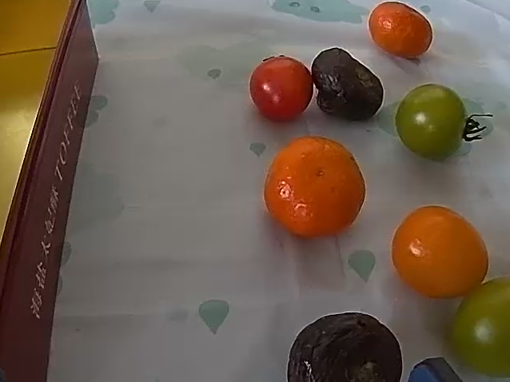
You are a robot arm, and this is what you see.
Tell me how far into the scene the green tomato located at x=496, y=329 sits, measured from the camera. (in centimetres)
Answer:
14.6
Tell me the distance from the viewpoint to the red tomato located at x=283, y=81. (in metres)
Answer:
0.223
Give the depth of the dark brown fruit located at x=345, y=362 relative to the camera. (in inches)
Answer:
5.8
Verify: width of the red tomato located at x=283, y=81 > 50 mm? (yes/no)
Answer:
no
